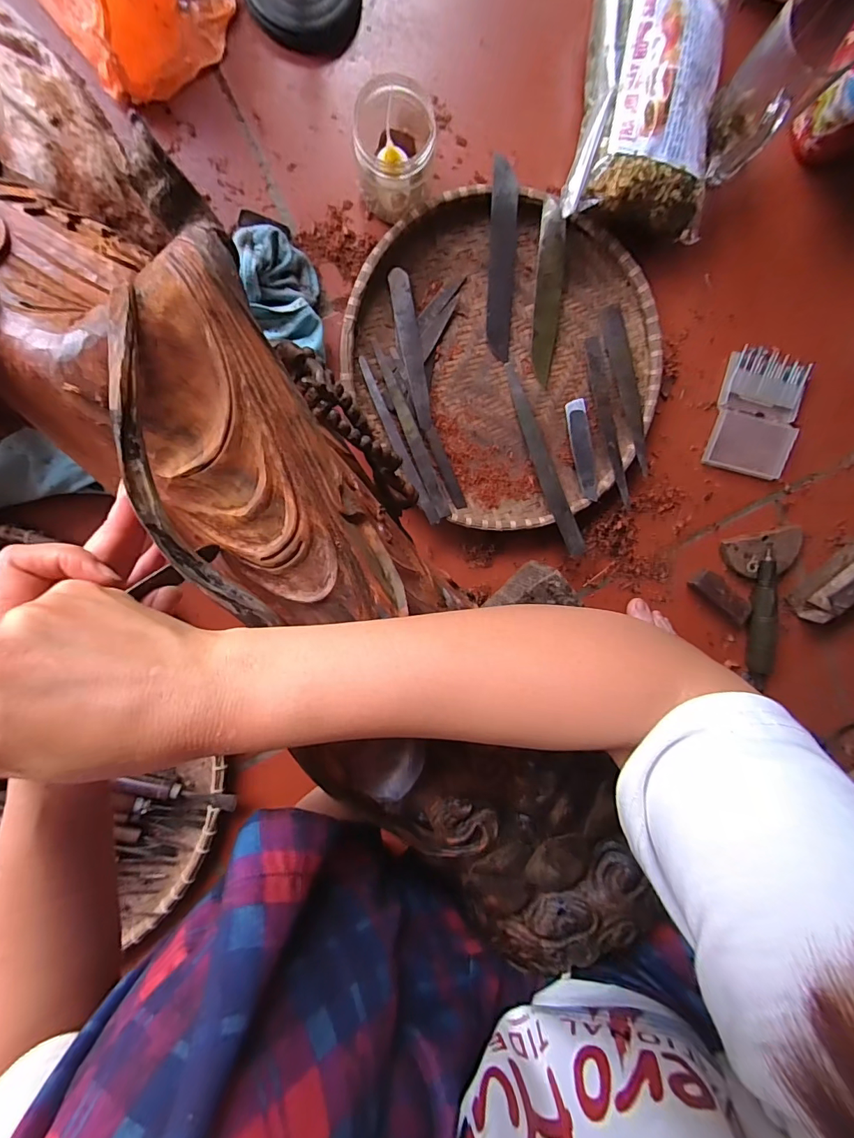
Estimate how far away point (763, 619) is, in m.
0.55
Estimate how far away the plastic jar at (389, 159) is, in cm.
41.8
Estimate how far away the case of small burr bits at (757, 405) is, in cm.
53.3
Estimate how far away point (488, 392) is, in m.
0.47
